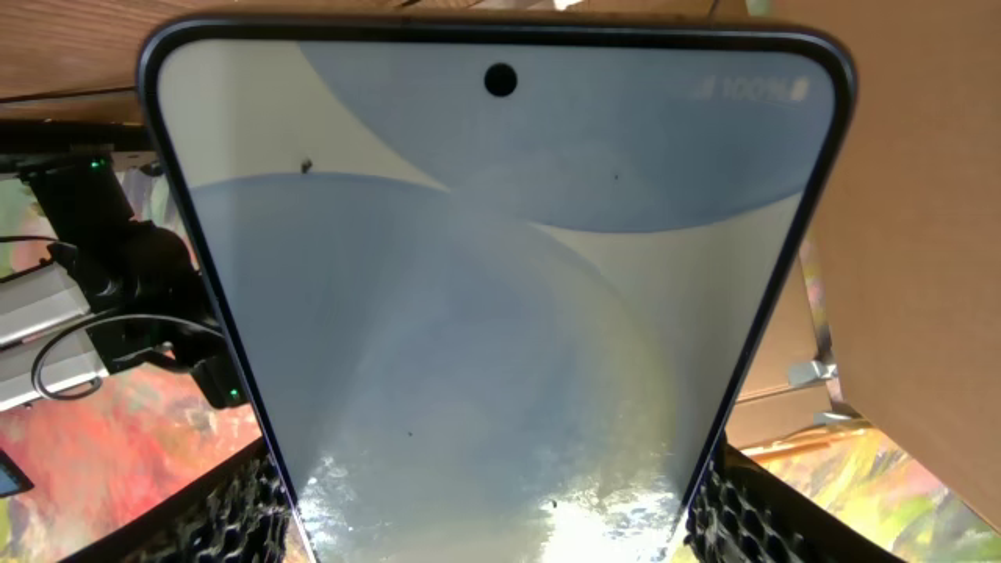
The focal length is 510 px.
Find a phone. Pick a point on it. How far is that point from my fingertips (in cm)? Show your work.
Where the fingertips would meet: at (496, 462), depth ≈ 9.5 cm
Phone: at (498, 196), depth ≈ 6.2 cm
Ahead = object depth - fingertip depth = 6.2 - 9.5 = -3.3 cm
Right of the fingertips ≈ 0.1 cm
Down from the fingertips ≈ -4.4 cm
Distance = sqrt(ahead^2 + right^2 + down^2) = sqrt((-3.3)^2 + 0.1^2 + (-4.4)^2) = 5.5 cm
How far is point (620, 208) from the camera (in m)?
0.063
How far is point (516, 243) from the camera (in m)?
0.066
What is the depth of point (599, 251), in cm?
6.6
